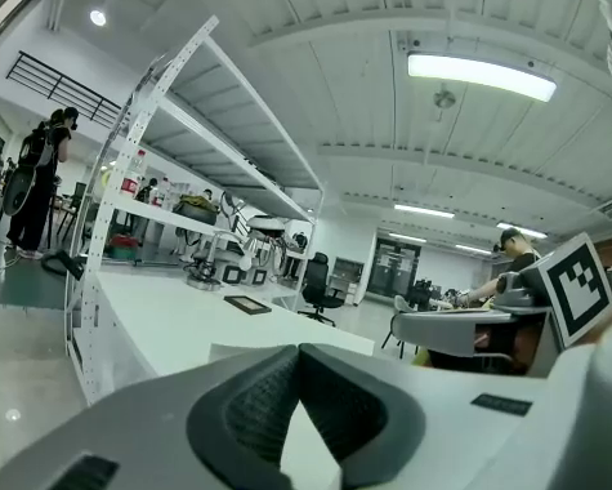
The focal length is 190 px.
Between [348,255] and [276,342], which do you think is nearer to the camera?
[276,342]

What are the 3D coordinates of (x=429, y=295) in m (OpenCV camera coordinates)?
(2.598, 1.061, 3.655)

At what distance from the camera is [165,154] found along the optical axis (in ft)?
3.434

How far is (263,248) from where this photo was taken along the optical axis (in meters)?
1.336

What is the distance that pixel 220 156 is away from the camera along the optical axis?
0.981 meters

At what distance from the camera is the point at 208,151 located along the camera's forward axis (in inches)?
37.12

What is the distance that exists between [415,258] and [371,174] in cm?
250.2

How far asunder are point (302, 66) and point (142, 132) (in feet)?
6.199

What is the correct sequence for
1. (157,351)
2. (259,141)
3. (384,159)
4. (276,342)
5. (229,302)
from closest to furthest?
(157,351), (276,342), (229,302), (259,141), (384,159)

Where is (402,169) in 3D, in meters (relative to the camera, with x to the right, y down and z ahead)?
(1.659, -1.285, 3.034)

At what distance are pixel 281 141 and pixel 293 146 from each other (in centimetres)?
10.5

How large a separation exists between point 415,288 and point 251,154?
3945 millimetres

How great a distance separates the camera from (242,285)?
152.0cm

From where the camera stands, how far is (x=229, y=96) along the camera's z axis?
96.2 centimetres

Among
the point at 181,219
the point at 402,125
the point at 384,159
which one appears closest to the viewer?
the point at 181,219

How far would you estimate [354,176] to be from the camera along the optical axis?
3770 mm

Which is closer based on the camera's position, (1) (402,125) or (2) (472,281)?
(1) (402,125)

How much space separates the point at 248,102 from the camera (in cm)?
100.5

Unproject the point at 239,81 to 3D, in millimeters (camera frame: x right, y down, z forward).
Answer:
(-348, -879, 824)

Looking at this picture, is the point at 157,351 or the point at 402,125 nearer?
the point at 157,351

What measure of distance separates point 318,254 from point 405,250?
107.25 inches

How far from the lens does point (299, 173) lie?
1918 millimetres

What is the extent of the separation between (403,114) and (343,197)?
2.779 m
